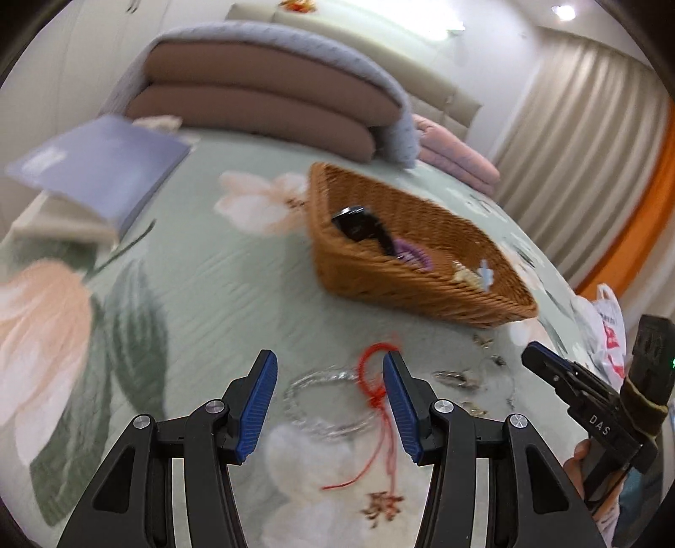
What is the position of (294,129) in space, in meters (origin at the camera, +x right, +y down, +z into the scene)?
(-0.085, -0.360, 0.505)

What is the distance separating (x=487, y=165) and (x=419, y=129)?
0.459 m

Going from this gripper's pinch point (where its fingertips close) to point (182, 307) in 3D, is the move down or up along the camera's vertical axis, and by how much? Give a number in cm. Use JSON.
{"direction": "up", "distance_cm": 2.2}

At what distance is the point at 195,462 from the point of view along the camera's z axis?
0.050 metres

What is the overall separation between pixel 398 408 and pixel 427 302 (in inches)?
5.92

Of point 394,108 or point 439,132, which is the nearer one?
point 394,108

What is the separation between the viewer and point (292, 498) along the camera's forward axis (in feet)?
0.348

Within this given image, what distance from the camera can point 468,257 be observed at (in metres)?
0.365

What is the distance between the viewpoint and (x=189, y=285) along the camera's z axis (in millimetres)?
177

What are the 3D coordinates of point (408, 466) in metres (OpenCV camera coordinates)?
(0.051, 0.119, 0.140)

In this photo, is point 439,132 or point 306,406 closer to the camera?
point 306,406

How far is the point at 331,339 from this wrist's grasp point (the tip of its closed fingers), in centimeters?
6.3

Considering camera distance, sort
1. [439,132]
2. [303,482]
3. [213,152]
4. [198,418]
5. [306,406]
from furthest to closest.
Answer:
[439,132] → [213,152] → [306,406] → [303,482] → [198,418]

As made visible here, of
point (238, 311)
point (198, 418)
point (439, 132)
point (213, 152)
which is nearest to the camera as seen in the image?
point (198, 418)

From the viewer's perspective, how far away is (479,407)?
0.194 meters

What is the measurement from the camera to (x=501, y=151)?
172.8cm

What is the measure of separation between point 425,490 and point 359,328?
139 millimetres

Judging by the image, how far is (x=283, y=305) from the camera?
0.199 meters

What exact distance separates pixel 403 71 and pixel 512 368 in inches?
71.15

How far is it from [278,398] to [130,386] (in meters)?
0.093

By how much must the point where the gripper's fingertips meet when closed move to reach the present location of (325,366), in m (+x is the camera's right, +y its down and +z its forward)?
(-0.004, 0.019, 0.044)

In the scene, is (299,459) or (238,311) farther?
(238,311)

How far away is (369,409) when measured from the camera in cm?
16.2

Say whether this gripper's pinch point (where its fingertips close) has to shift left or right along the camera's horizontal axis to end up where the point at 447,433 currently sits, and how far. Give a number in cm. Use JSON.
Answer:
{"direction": "right", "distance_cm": 3.5}

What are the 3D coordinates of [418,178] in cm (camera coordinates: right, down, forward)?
(27.5, -35.3, 75.0)

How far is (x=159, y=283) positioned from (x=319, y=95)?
53.9 centimetres

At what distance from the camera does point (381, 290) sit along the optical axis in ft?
0.688
